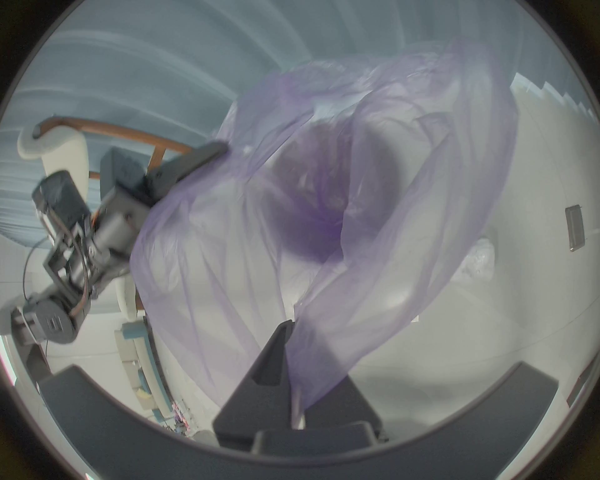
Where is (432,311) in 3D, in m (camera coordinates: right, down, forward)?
(0.304, 0.162, 0.282)

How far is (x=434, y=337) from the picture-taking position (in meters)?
0.268

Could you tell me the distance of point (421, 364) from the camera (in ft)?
0.893

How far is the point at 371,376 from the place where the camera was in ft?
1.105

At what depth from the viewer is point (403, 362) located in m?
0.298

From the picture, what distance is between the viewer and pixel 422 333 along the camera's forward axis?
288 mm

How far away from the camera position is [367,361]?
13.80 inches

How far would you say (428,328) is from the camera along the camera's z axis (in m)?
0.281

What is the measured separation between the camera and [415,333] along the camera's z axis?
297 mm

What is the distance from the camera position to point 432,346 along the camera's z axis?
0.266m
